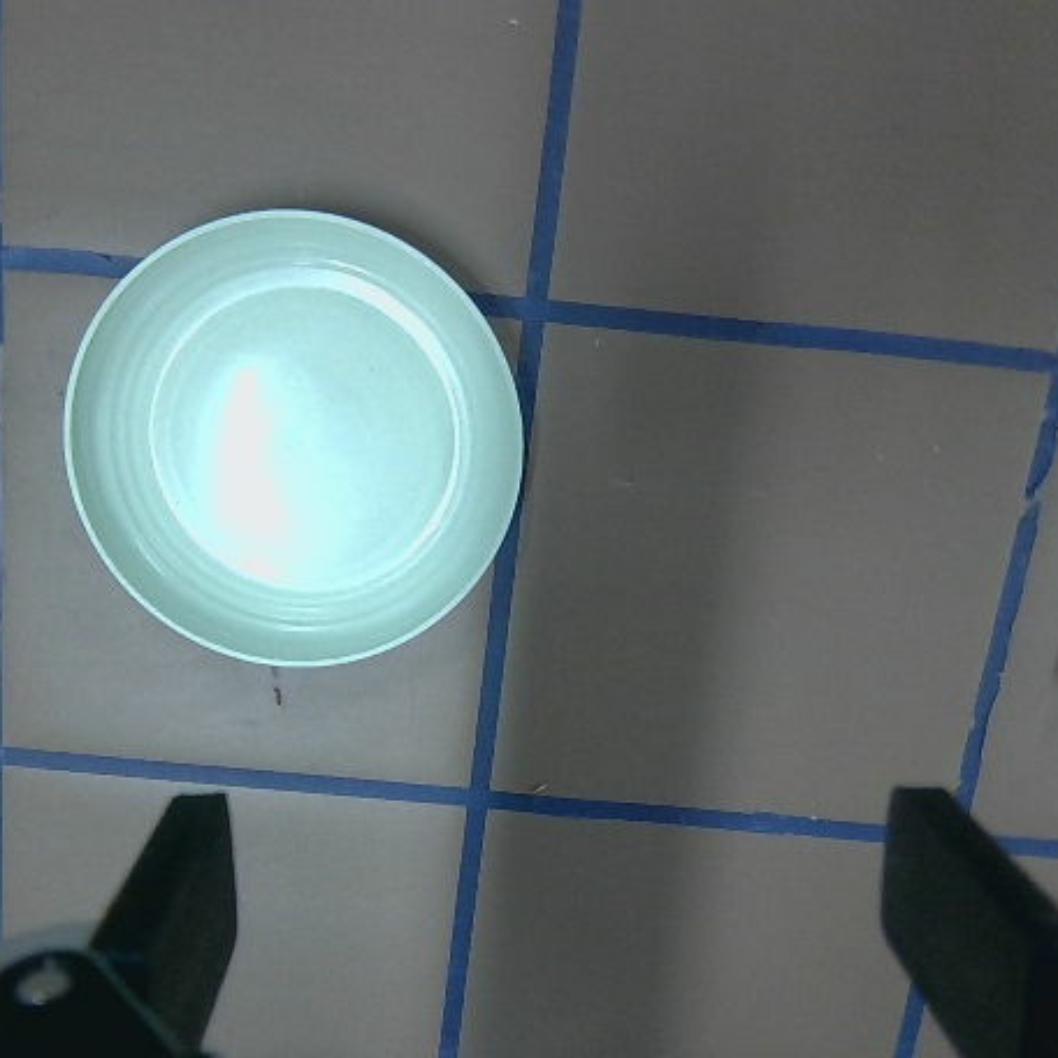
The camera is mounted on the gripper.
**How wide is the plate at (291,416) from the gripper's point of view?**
7.6 in

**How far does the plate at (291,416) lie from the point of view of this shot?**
18.7 in

